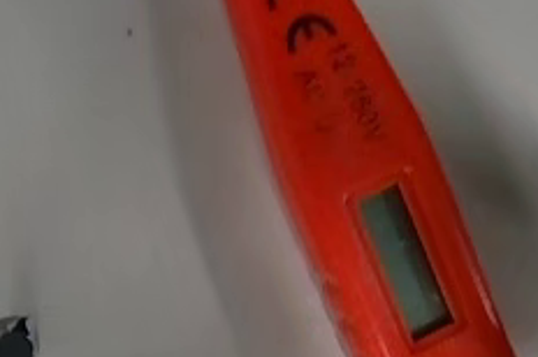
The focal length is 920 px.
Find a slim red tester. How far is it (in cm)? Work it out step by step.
Location: (386, 244)
Opposite edges: (285, 199), (427, 141)
Apparent size = √((427 − 285)² + (199 − 141)²) = 153 px
Real size ≈ 1.6 cm
Distance from the camera = focal length × real size ÷ apparent size = 920 × 1.6 ÷ 153 = 9.6 cm
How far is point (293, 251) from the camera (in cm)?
10.9
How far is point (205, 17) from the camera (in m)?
0.10
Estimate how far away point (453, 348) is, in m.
0.10
